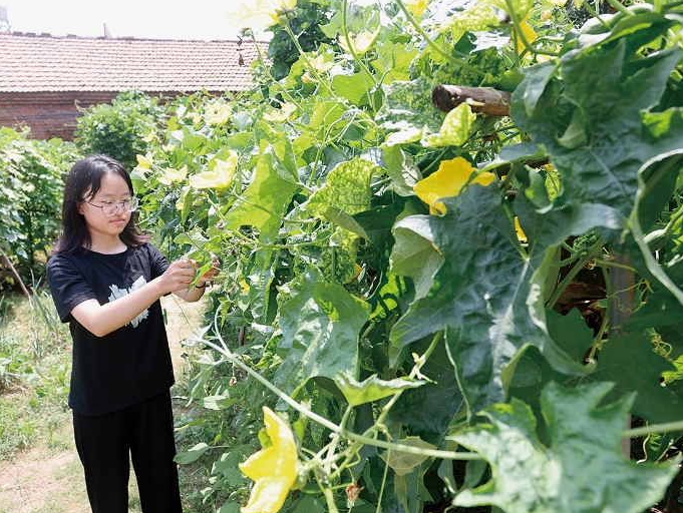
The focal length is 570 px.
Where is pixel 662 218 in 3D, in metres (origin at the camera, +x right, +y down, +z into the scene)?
(0.52, -0.06, 0.93)

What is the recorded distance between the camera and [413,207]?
67cm

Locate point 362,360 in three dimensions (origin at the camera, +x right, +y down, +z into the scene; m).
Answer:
(0.03, 0.13, 0.74)

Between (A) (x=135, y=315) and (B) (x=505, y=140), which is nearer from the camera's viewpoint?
(B) (x=505, y=140)

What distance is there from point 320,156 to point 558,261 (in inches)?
18.7

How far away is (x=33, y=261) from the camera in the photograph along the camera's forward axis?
654 cm

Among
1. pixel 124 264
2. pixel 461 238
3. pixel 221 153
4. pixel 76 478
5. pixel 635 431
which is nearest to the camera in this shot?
pixel 635 431

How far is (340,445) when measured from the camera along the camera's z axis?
67cm

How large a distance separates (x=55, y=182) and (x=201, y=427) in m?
4.66

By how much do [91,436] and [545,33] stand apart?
1907 millimetres

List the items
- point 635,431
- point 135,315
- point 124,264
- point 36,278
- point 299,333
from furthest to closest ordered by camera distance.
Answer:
point 36,278 > point 124,264 > point 135,315 > point 299,333 > point 635,431

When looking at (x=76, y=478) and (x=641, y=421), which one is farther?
(x=76, y=478)

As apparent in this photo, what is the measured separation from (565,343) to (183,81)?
15.5m

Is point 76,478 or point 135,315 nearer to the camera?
point 135,315

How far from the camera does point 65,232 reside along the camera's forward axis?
2179 millimetres

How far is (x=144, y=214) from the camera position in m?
3.18

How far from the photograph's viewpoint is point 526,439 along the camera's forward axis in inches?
15.0

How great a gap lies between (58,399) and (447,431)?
151 inches

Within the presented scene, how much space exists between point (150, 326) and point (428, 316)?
1878mm

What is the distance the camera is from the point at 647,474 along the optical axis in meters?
0.33

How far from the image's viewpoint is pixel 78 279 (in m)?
1.96

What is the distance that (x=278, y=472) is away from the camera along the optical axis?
0.51 meters

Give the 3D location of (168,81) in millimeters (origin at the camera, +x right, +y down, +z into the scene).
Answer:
(-4501, -4570, 14778)
